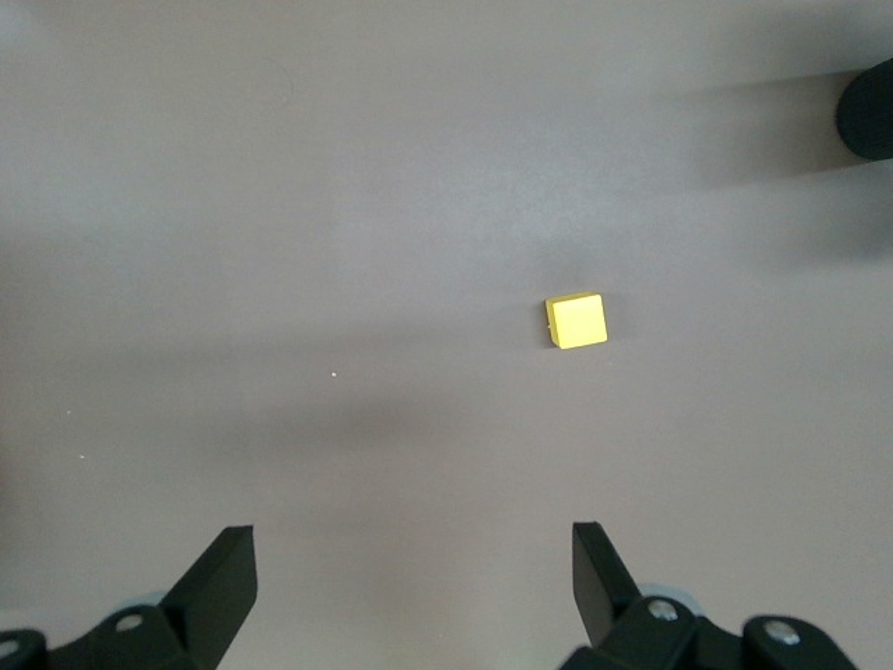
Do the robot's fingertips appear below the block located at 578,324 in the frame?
Yes.
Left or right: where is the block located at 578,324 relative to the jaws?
For the block located at 578,324, it's right.
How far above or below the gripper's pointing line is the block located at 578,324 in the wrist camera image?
Looks like 1.1 in up.
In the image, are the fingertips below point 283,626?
No.
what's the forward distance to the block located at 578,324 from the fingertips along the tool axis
Looks like 15.2 in.
